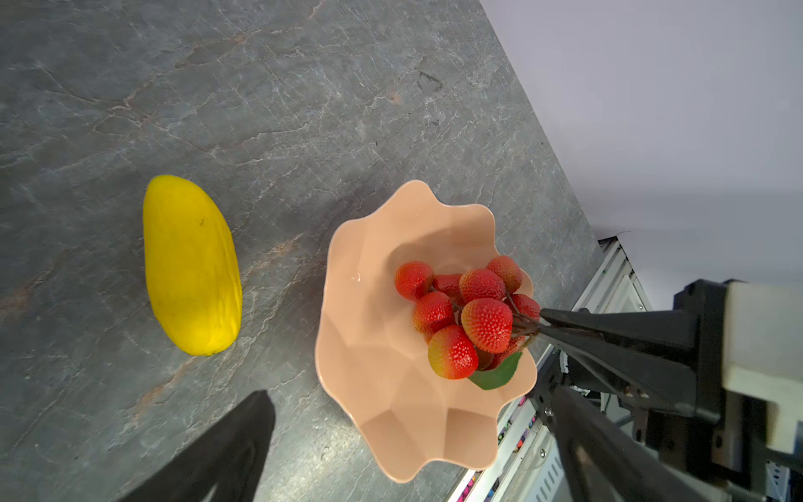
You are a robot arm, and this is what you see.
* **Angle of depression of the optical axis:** 59°
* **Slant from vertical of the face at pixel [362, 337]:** 63°
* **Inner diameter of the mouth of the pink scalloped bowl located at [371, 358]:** 9.2 inches
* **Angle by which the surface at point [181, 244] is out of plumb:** 82°
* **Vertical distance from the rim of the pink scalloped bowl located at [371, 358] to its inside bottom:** 2.4 inches
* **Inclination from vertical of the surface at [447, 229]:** 39°
